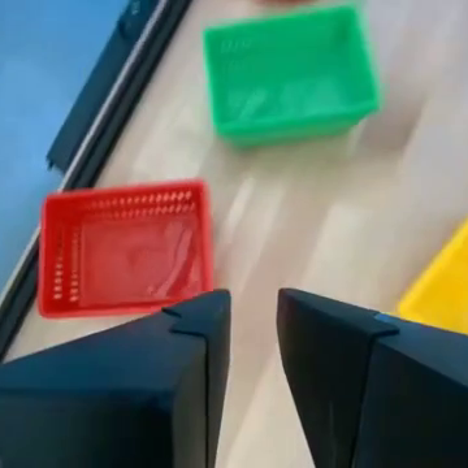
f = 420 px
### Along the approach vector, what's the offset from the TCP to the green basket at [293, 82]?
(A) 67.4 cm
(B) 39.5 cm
B

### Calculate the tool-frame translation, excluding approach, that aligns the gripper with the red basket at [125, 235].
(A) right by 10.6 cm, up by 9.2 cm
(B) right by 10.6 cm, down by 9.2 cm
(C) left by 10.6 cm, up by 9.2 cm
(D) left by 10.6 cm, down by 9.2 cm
D

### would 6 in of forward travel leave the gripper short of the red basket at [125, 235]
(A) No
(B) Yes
B

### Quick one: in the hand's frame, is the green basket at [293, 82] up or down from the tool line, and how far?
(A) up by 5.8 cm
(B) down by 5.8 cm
A

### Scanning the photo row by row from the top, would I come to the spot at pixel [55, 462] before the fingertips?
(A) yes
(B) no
B

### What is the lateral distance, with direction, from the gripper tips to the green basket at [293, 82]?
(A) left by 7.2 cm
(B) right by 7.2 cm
B

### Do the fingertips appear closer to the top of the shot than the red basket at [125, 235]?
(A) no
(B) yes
A

